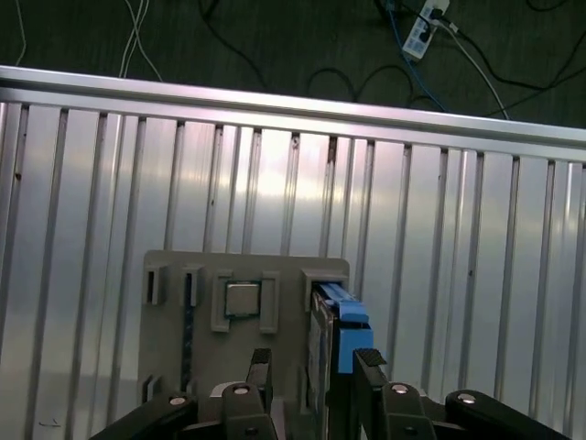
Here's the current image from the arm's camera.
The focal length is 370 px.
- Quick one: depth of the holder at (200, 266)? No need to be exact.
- 36 cm
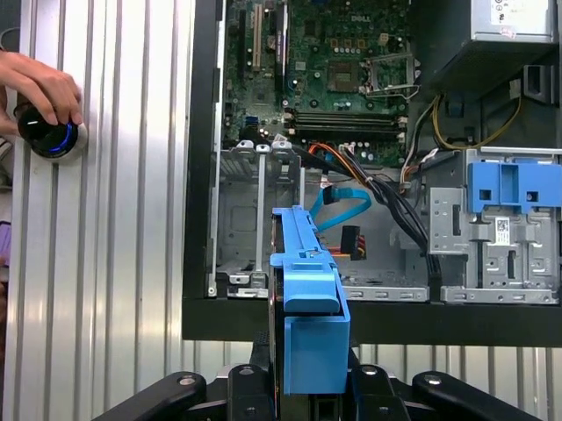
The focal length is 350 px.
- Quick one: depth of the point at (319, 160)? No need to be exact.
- 40 cm
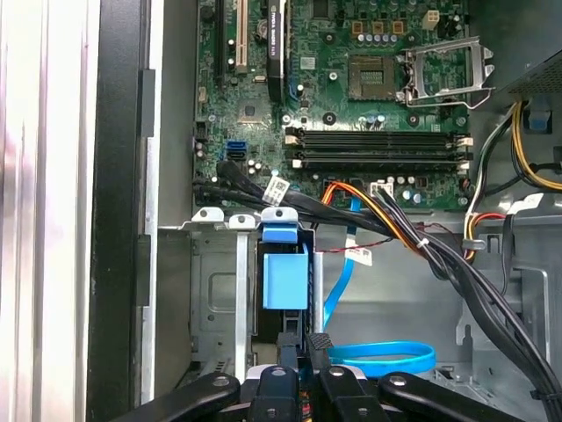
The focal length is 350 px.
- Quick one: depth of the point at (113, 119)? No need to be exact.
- 15 cm
